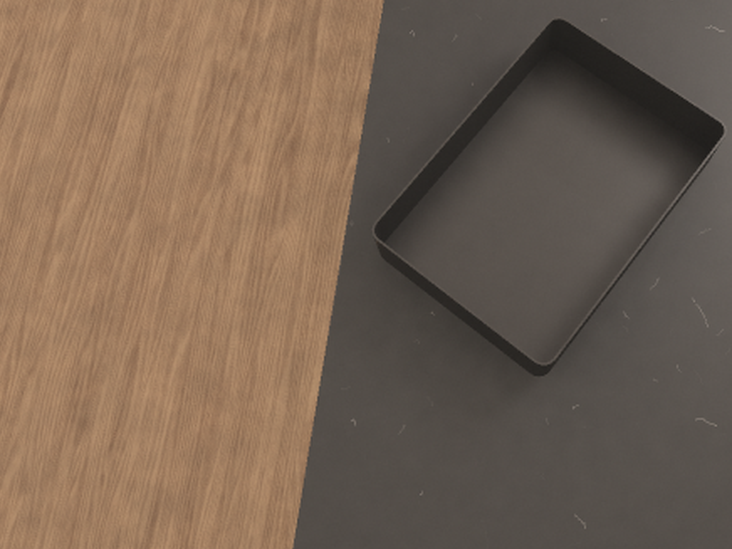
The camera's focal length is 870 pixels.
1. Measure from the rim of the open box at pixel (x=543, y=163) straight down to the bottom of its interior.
0.058 meters
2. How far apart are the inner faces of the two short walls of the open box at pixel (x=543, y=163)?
0.268 meters
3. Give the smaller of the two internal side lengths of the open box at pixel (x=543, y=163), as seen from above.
0.187 meters
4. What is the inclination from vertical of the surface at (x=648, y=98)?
0 deg
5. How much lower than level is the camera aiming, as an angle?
73 deg
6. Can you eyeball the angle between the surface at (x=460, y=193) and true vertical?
90 deg
